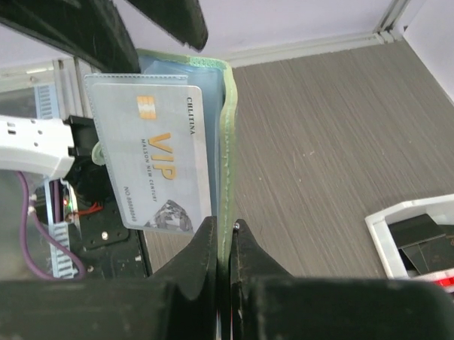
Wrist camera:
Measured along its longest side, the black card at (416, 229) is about 0.08 meters.
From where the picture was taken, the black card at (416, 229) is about 0.53 meters away.
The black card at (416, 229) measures 0.04 meters across.
